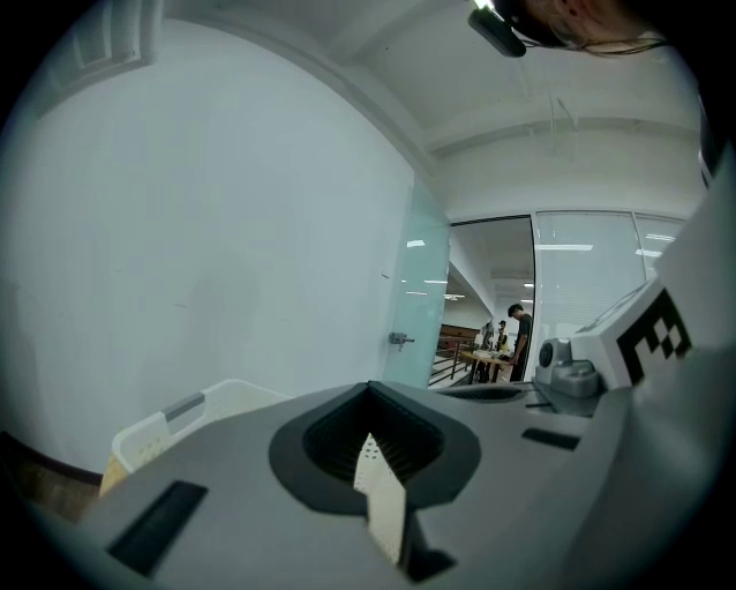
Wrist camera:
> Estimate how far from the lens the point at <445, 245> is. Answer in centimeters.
~172.1 centimeters
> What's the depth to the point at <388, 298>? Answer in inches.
~48.8 inches
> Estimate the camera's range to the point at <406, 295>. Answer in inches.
~49.3 inches
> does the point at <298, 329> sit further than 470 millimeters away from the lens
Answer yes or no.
Yes
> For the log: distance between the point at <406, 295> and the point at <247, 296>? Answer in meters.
~0.993 meters
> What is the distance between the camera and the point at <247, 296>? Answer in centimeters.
~61.7 centimeters
